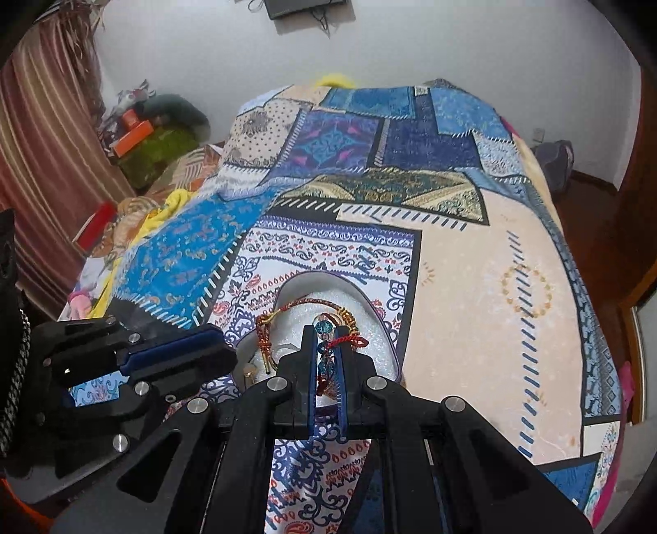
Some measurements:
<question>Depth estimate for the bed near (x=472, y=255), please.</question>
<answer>0.196 m</answer>
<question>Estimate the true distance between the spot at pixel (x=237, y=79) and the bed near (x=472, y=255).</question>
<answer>1.580 m</answer>
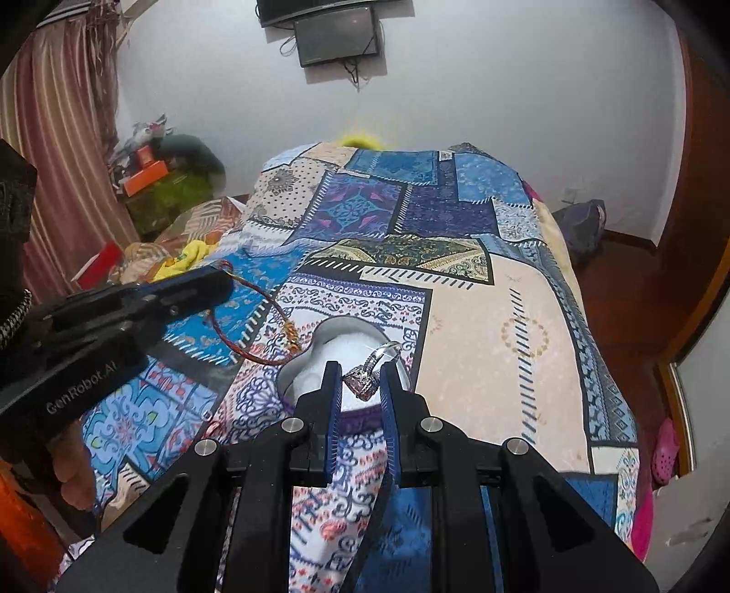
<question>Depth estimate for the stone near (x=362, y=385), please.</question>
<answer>0.123 m</answer>
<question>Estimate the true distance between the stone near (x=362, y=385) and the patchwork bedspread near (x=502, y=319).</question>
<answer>0.207 m</answer>
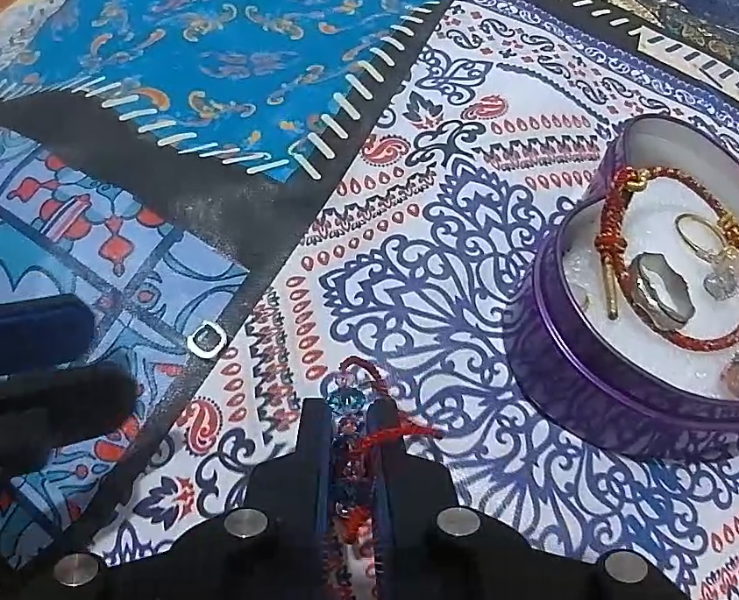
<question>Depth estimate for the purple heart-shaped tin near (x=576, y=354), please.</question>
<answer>0.109 m</answer>
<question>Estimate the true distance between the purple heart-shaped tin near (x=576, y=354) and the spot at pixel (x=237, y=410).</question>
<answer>0.083 m</answer>
